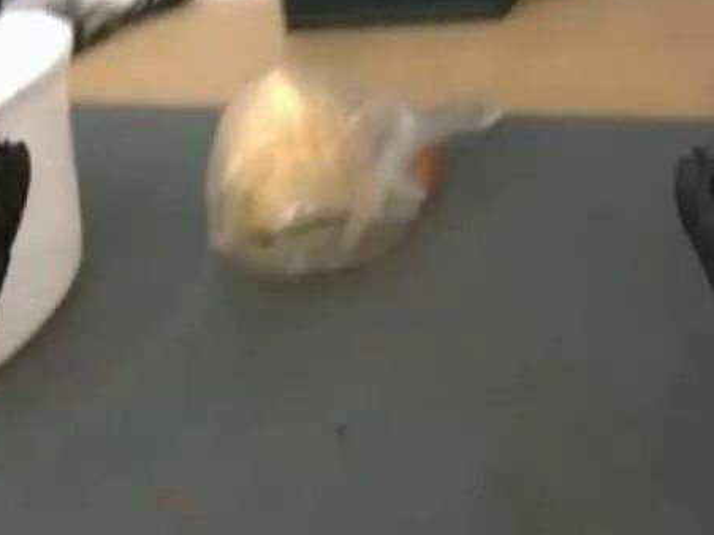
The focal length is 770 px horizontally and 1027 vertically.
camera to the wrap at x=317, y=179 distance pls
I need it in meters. 0.366 m or so.
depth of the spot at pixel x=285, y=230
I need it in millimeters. Approximately 364 mm.
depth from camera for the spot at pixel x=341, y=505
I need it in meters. Its depth is about 0.256 m.
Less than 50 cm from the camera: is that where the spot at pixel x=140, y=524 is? yes
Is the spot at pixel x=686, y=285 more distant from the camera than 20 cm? yes
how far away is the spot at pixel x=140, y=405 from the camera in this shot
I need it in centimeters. Roughly 31.3 cm.
